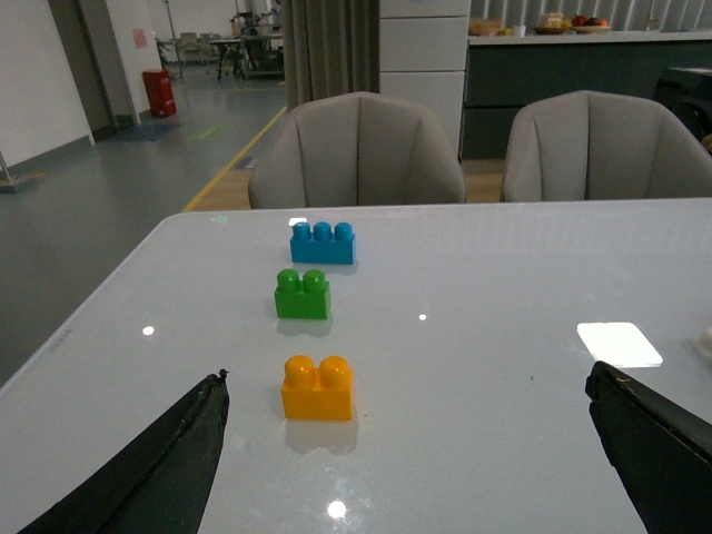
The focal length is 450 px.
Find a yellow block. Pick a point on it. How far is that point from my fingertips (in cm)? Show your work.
Where the fingertips would meet: pixel (395, 367), depth ≈ 10.2 cm
Yellow block: pixel (317, 387), depth ≈ 40.2 cm
Forward = object depth - fingertip depth = 40.2 - 10.2 = 30.0 cm
Right of the fingertips ≈ -4.4 cm
Down from the fingertips ≈ 8.1 cm
Total distance = sqrt(forward^2 + right^2 + down^2) = sqrt(30.0^2 + (-4.4)^2 + 8.1^2) = 31.4 cm
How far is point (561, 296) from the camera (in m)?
0.591
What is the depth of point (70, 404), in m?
0.455
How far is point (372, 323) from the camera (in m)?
0.551
